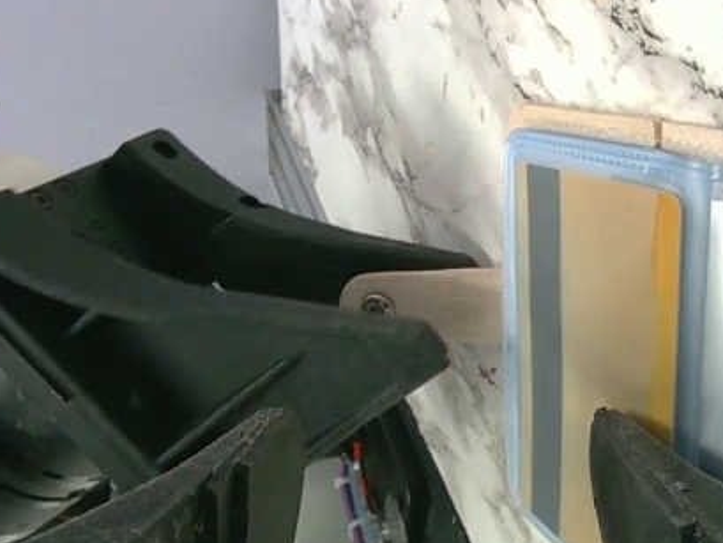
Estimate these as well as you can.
camera proximity the surface at column 174, row 85 vs the surface at column 545, row 489 ... surface at column 545, row 489
real distance the surface at column 303, row 335 to the surface at column 15, row 110 (centimetres) ... 47
spatial distance the surface at column 292, row 439 to the surface at column 209, row 386 (centimetres) ... 6
the surface at column 303, row 335 z-depth (centimetres) ... 19
nearer the camera, the surface at column 437, row 310 or the surface at column 15, row 110 ... surface at column 437, row 310
nearest to cam (the surface at column 292, row 439|the surface at column 209, row 386) ... surface at column 292, row 439
3D dist the surface at column 174, row 85 to the surface at column 437, row 310 (centimetres) ... 44
